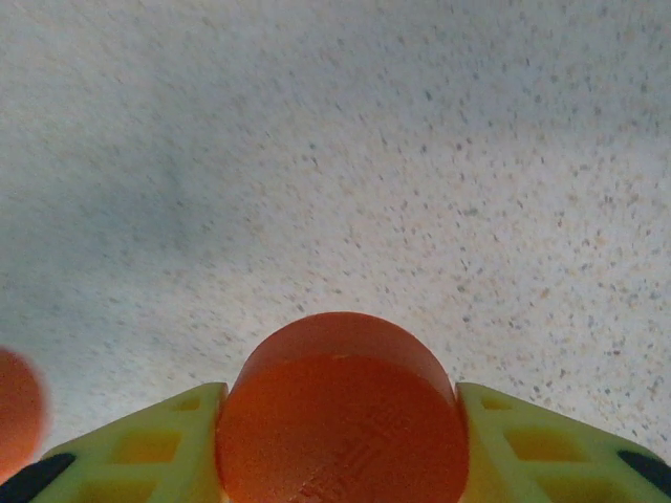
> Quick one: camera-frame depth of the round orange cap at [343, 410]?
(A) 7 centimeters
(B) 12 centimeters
A
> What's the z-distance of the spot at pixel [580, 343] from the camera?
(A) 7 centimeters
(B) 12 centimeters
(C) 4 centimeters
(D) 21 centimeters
D
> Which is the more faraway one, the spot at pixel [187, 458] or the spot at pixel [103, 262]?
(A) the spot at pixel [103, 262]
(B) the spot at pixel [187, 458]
A
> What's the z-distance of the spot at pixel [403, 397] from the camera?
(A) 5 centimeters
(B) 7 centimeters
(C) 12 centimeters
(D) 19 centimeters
B
